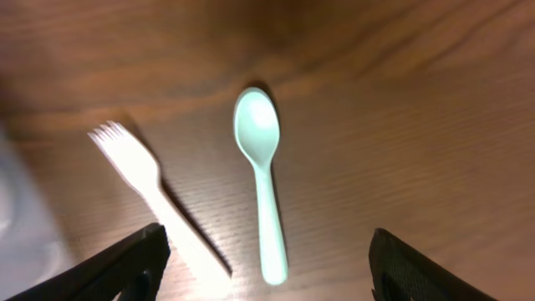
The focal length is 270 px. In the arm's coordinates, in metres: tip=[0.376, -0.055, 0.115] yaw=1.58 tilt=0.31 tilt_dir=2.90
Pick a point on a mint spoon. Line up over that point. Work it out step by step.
Mint spoon: pixel (261, 167)
Spot straight below the gripper: (253, 175)
Error right in the image ≈ 0.006 m
Error up in the image ≈ 0.006 m
Image right, in the arm's axes = (cos(yaw), sin(yaw)) = (cos(1.58), sin(1.58)) = (-0.009, 1.000)
Image up, in the arm's axes = (-sin(yaw), cos(yaw)) = (-1.000, -0.009)
Move = error right × image right + error up × image up = 0.006 × (-0.009, 1.000) + 0.006 × (-1.000, -0.009) = (-0.006, 0.006) m
New position = tip + move = (0.376, -0.055) + (-0.006, 0.006) = (0.370, -0.049) m
Length of the move = √((-0.006)² + 0.006²) = 0.008 m
Already lined up (within 0.02 m)? 0.008 < 0.02, so yes
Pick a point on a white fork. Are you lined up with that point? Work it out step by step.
White fork: pixel (143, 181)
Spot straight below the gripper: (253, 175)
Error right in the image ≈ -0.084 m
Error up in the image ≈ -0.003 m
Image right, in the arm's axes = (cos(yaw), sin(yaw)) = (cos(1.58), sin(1.58)) = (-0.009, 1.000)
Image up, in the arm's axes = (-sin(yaw), cos(yaw)) = (-1.000, -0.009)
Move = error right × image right + error up × image up = -0.084 × (-0.009, 1.000) + (-0.003) × (-1.000, -0.009) = (0.004, -0.084) m
New position = tip + move = (0.376, -0.055) + (0.004, -0.084) = (0.380, -0.139) m
Length of the move = √(0.004² + (-0.084)²) = 0.084 m
Lined up (within 0.02 m)? 0.084 ≥ 0.02, so no
